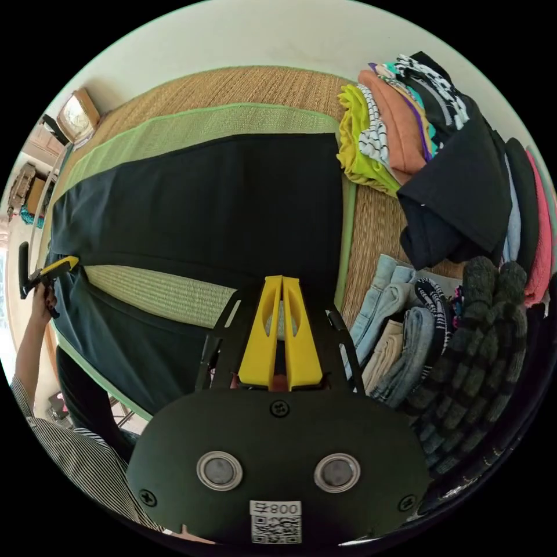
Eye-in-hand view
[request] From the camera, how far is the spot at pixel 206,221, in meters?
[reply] 0.186 m
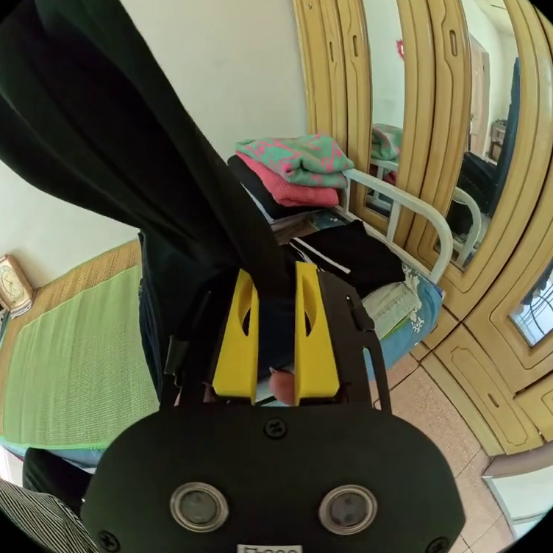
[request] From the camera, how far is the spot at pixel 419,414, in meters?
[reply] 0.667 m
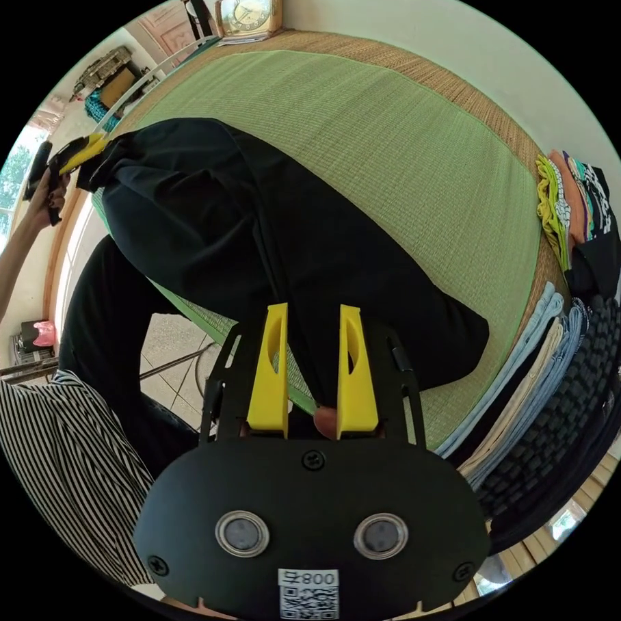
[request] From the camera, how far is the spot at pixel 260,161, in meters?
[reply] 0.191 m
